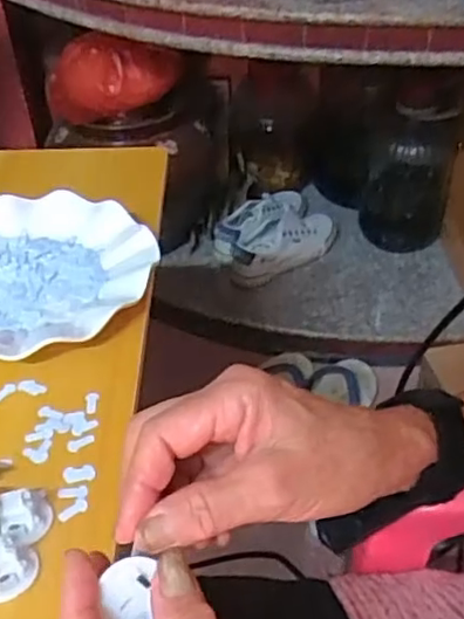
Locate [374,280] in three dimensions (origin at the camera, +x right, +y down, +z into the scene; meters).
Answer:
(0.263, -0.054, 1.293)

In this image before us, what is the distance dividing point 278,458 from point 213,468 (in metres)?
0.058

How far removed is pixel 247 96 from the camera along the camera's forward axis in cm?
135.1

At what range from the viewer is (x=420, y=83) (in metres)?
1.192

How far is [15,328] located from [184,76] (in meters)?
0.788

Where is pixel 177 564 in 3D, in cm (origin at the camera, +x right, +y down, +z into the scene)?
(-2.2, 10.6, 29.2)

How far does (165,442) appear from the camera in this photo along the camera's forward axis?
301 millimetres

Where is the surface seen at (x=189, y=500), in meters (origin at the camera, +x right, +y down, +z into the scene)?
(-0.018, 0.080, 0.295)

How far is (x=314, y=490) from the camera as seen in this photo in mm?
293

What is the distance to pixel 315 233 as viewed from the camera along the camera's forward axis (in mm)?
1342

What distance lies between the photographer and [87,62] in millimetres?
1132

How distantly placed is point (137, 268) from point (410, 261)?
0.910 metres

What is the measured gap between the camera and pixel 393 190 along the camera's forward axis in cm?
130.1

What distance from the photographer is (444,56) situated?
2.806 ft

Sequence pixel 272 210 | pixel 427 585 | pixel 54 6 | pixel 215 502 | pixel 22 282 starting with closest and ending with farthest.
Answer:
pixel 215 502
pixel 427 585
pixel 22 282
pixel 54 6
pixel 272 210

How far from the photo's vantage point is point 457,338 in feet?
3.839

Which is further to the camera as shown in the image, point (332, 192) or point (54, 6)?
point (332, 192)

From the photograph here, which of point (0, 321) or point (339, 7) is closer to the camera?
point (0, 321)

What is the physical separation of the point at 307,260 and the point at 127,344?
0.870m

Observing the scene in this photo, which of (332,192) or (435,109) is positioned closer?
(435,109)

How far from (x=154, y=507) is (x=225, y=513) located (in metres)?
0.030

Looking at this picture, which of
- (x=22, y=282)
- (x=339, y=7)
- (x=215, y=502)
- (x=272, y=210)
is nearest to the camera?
(x=215, y=502)

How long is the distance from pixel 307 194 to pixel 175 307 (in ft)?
1.410
